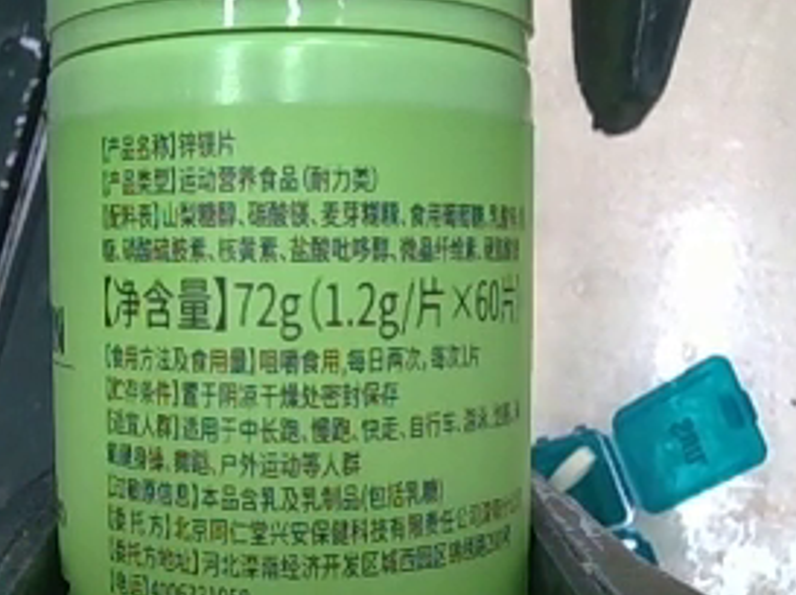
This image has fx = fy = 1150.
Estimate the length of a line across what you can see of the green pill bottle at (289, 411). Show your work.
Real size ≈ 4.5 cm
Edge pixels: (56, 414), (525, 408)
Size in pixels = √((525 - 56)² + (414 - 408)²) = 469 px
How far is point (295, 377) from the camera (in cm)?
9.6
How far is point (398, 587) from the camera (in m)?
0.100
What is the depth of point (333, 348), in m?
0.096
